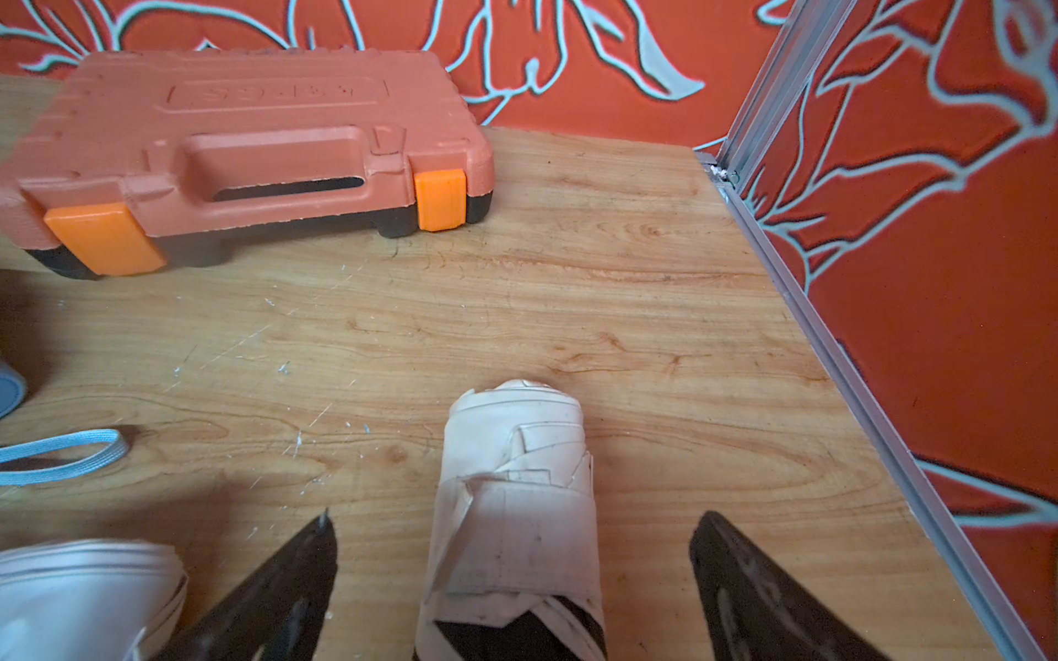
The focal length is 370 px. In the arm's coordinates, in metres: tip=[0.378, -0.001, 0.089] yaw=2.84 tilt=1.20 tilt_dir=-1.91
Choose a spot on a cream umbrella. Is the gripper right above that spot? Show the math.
Cream umbrella: at (511, 458)
Going straight down, the gripper lands at: (510, 559)
Error right in the image ≈ -0.001 m
Error up in the image ≈ 0.029 m
Image right, in the arm's axes = (cos(yaw), sin(yaw)) = (cos(2.84), sin(2.84)) = (-0.955, 0.297)
Image up, in the arm's axes = (-sin(yaw), cos(yaw)) = (-0.297, -0.955)
Move = error right × image right + error up × image up = -0.001 × (-0.955, 0.297) + 0.029 × (-0.297, -0.955) = (-0.008, -0.028) m
New position = tip + move = (0.378, -0.001) + (-0.008, -0.028) = (0.370, -0.029) m
Distance to move = √((-0.008)² + (-0.028)²) = 0.029 m
Lined up (within 0.02 m)? 0.029 ≥ 0.02, so no
